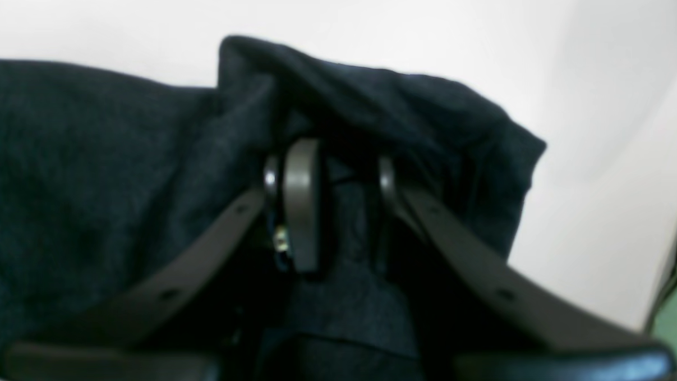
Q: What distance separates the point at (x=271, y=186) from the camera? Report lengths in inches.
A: 3.7 inches, roughly.
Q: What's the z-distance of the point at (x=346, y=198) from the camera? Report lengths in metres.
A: It's about 0.116 metres away.
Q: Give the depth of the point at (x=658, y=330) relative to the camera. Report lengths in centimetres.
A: Roughly 22.5 centimetres.
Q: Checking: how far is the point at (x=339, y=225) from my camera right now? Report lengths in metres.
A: Estimated at 0.117 metres.
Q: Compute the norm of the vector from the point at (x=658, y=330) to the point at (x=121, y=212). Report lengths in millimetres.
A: I'd say 347 millimetres.
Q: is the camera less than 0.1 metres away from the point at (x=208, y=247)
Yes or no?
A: yes
